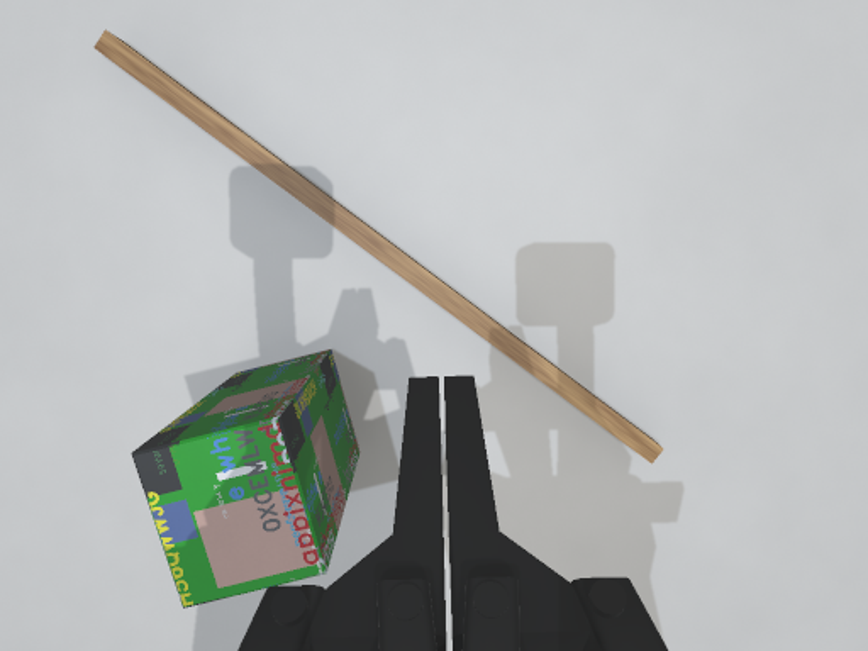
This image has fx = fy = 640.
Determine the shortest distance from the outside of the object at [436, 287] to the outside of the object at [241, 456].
about 44 mm
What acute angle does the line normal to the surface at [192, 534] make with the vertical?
about 0 deg
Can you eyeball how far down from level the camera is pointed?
about 82 deg
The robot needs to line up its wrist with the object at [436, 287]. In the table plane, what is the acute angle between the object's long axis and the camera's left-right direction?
about 37 deg
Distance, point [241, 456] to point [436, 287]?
about 113 mm
